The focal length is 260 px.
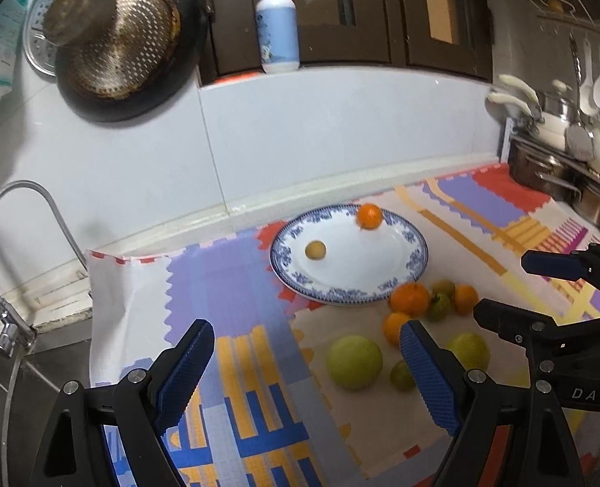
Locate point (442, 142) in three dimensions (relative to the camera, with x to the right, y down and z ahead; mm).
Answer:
(311, -227, 487)

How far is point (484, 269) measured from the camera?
300 mm

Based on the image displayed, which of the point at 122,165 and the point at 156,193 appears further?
the point at 156,193

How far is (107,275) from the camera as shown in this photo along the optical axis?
30.4cm

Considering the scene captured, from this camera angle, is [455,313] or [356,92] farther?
[356,92]

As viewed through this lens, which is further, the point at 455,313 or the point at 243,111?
the point at 243,111

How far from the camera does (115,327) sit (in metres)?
0.288

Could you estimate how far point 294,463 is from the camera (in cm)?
15.6

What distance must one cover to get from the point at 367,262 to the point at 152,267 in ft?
1.088

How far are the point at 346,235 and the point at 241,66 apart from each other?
33.1 centimetres

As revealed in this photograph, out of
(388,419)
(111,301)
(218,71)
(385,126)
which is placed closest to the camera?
(388,419)

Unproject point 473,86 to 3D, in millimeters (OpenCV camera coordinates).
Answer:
(396, -368, 427)

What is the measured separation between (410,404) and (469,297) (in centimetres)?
13.5

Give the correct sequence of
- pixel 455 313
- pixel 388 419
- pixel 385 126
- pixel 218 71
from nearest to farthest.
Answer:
pixel 388 419 → pixel 455 313 → pixel 218 71 → pixel 385 126

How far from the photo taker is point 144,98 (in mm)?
258

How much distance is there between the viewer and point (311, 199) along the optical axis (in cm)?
44.4

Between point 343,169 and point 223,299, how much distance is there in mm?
298

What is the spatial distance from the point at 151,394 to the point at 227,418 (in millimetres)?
176

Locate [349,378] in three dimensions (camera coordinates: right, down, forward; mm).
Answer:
(40, 110, 192)

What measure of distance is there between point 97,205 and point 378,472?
490mm

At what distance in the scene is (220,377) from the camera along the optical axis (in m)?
0.231

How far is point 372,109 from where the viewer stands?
40.2 cm

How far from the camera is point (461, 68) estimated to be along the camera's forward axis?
46.0 centimetres
